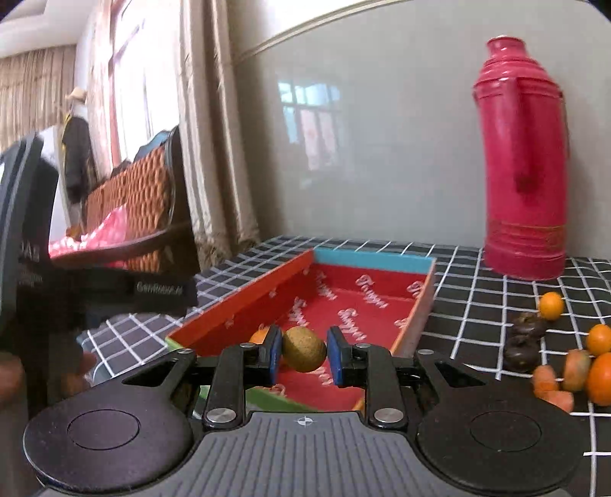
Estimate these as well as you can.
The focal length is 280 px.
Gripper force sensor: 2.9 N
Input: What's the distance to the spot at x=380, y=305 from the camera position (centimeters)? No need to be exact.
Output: 33 centimeters
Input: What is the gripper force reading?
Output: 2.9 N
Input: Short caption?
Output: Gripper holding a brown fruit over a box
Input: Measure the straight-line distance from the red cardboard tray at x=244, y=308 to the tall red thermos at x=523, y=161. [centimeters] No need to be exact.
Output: 37 centimeters
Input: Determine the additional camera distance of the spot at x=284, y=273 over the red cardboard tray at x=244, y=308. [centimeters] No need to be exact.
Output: 5 centimeters
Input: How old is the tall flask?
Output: Can't tell from a photo.
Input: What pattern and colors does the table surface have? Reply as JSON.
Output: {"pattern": "grid", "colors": ["black", "white"]}
